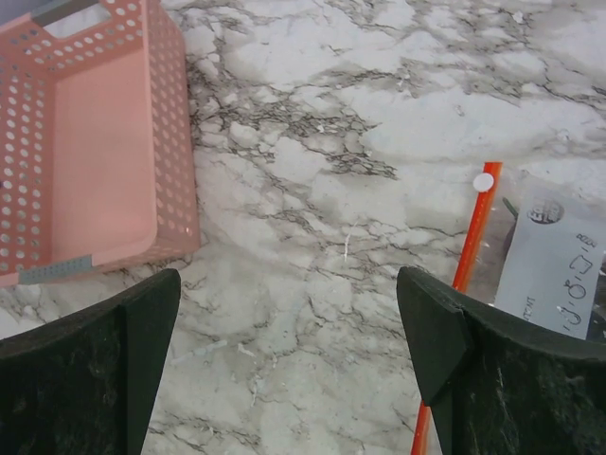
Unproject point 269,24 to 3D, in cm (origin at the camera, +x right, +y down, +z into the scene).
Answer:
(-4.0, -22.9, 41.3)

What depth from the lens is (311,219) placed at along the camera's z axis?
13.80 inches

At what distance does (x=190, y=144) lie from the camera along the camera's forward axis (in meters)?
0.399

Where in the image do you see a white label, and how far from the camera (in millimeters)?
(554,270), 238 millimeters

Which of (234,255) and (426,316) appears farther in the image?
(234,255)

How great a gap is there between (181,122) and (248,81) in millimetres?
86

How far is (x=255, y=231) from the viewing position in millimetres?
364

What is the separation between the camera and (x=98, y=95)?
45.8 centimetres

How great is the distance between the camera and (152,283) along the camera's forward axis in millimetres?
123

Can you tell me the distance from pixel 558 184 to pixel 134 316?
0.325 metres

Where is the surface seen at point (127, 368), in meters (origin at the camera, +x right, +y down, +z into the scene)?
(-0.049, 0.039, 0.103)

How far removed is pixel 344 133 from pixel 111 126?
0.928ft

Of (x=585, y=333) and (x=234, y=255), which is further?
(x=234, y=255)

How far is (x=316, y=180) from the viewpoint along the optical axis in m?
0.358

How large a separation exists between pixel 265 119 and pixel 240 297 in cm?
18.2

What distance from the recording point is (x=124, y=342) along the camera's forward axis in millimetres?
101

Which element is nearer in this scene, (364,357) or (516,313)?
(516,313)

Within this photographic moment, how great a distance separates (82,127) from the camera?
17.84 inches
